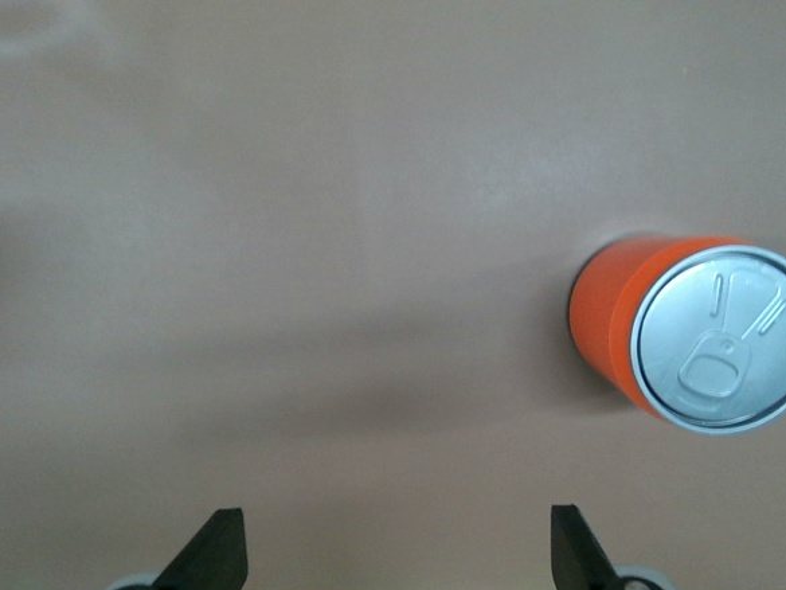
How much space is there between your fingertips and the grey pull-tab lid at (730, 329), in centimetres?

about 38.8 cm

